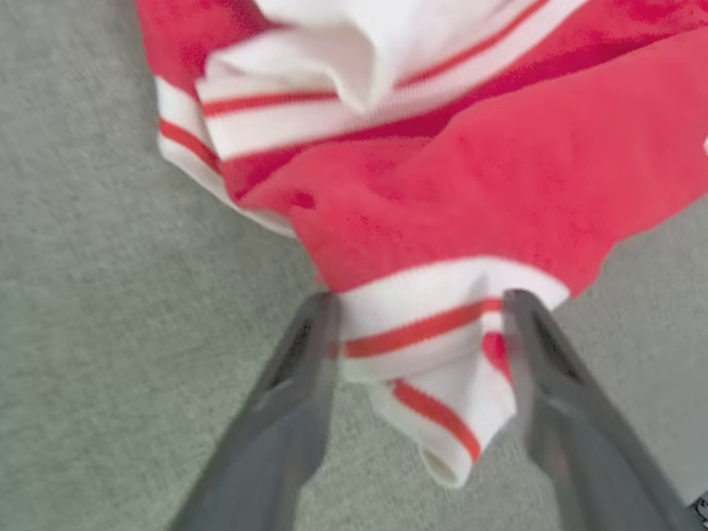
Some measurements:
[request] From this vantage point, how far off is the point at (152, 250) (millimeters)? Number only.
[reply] 154
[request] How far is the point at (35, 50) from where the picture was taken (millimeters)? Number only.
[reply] 149
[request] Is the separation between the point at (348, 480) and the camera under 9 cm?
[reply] Nope.
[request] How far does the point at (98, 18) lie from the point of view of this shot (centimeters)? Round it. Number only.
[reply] 15
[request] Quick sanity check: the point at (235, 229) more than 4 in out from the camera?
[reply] Yep.
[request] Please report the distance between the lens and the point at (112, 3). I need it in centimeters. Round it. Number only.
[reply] 15
